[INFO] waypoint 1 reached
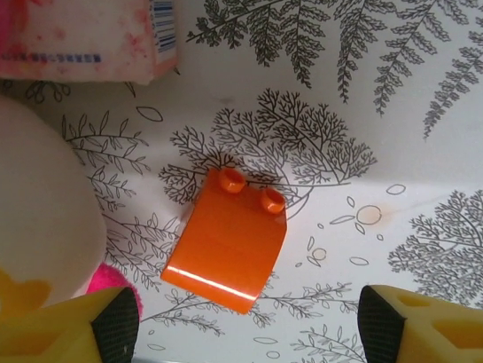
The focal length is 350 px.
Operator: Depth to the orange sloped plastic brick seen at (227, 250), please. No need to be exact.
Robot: 110mm
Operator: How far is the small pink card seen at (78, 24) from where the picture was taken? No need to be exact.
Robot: 78mm
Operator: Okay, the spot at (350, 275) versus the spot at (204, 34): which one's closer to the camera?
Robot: The spot at (204, 34)
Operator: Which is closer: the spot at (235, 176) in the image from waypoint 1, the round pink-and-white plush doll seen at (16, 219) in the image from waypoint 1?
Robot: The round pink-and-white plush doll seen at (16, 219) in the image from waypoint 1
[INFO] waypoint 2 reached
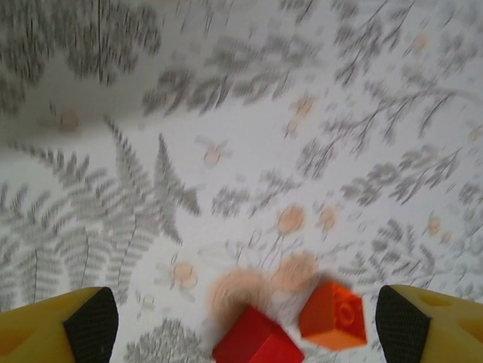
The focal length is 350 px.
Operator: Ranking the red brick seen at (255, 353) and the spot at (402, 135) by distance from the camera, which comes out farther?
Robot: The spot at (402, 135)
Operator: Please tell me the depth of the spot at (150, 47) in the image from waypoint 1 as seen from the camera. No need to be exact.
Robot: 85mm
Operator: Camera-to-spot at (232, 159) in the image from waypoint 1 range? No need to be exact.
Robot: 124mm
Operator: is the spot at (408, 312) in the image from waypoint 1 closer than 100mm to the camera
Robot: Yes
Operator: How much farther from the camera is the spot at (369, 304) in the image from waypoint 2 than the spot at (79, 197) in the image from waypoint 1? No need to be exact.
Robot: 156mm
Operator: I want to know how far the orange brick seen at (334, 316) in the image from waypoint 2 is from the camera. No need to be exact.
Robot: 212mm
